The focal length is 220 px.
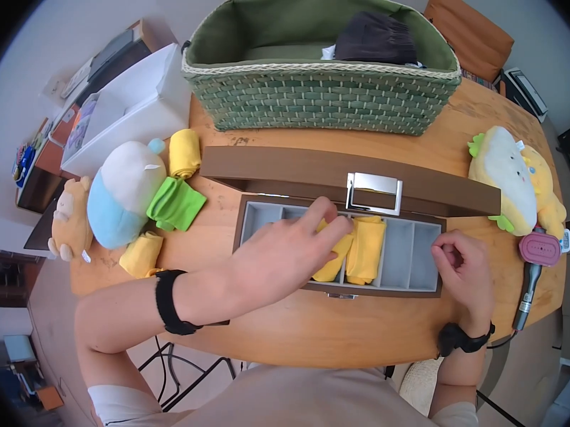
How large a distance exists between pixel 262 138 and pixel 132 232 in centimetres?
28.9

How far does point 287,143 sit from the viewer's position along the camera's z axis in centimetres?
37.3

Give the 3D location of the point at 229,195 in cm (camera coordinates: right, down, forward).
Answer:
(-9.5, -3.0, 36.4)

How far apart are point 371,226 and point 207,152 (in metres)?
0.211

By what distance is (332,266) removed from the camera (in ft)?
0.909

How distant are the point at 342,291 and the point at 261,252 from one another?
13.7 cm

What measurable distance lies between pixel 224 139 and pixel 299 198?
20.0cm

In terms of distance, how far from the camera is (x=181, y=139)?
1.178 ft

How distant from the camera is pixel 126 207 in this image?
29.5cm

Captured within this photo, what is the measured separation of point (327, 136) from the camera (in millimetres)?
356

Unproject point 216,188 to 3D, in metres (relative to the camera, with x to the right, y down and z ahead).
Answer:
(-0.121, -0.044, 0.370)

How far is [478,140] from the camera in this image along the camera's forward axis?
28.5 centimetres

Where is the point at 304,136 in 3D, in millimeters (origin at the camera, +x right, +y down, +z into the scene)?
(33, -134, 365)

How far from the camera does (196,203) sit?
352 millimetres

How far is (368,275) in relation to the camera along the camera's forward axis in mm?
270

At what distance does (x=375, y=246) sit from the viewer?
0.265 metres
